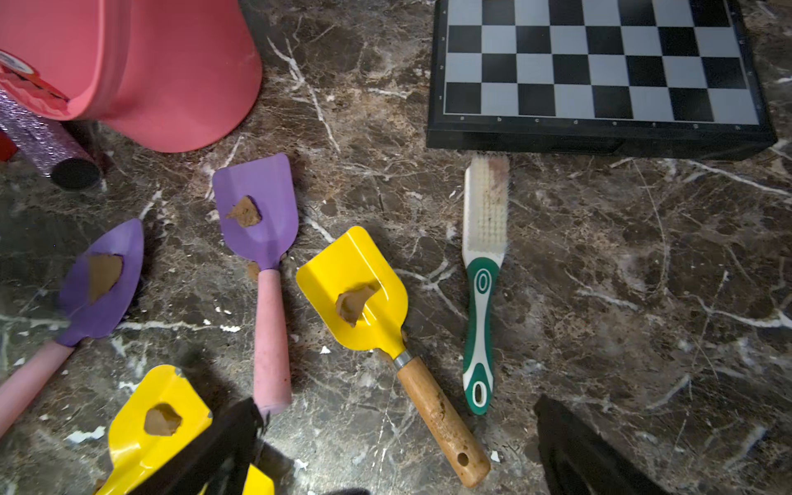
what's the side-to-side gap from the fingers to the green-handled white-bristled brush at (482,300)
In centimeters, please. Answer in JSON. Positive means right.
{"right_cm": 7.0}

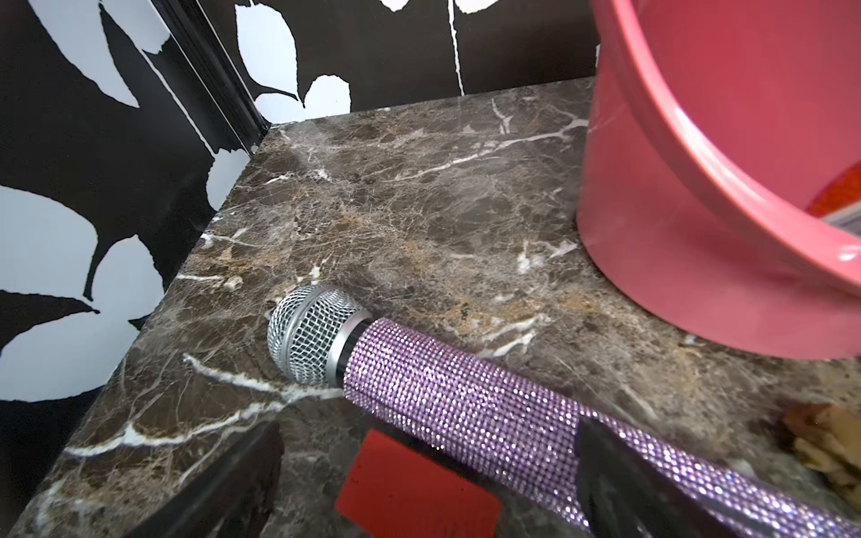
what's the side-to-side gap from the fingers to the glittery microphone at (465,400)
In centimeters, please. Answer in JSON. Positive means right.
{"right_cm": 1.7}

